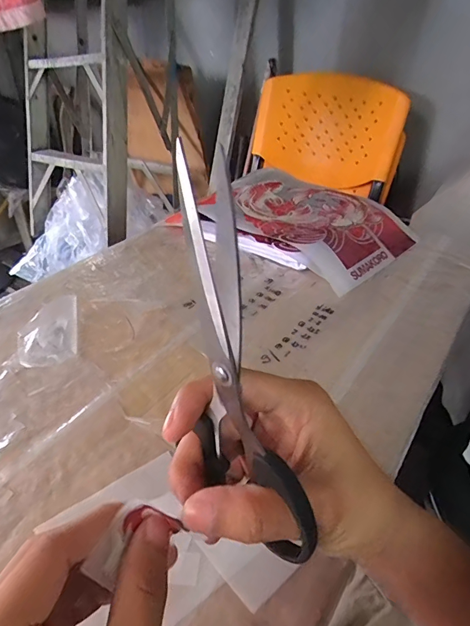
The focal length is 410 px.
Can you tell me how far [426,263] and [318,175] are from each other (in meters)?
0.799

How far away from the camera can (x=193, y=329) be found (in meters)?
0.539

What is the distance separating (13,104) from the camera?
2.068 meters

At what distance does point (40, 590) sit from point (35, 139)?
1.652 meters

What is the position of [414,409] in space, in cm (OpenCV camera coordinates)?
(18.9, 10.2, 43.3)

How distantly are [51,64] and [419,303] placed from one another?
1357 mm

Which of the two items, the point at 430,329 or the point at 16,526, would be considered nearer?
the point at 16,526

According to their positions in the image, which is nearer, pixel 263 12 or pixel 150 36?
pixel 263 12

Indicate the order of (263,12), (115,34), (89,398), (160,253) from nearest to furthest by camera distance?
(89,398) < (160,253) < (115,34) < (263,12)

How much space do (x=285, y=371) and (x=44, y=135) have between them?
4.766ft

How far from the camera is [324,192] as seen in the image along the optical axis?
0.812 metres

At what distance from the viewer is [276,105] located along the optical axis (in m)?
1.313

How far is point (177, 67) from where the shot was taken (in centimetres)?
132.6

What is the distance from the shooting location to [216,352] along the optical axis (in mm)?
501

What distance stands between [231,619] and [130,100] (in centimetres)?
170.0

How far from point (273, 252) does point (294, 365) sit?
0.775 ft

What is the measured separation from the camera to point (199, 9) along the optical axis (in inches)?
57.62

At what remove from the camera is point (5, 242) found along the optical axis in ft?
7.733

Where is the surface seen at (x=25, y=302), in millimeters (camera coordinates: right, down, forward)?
(-300, -15, 587)

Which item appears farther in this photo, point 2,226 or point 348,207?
point 2,226

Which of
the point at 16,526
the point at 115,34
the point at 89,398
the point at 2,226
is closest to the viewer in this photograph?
the point at 16,526

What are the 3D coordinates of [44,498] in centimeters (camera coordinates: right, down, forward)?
(-16.5, 16.1, 35.5)

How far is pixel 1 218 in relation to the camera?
219.4cm
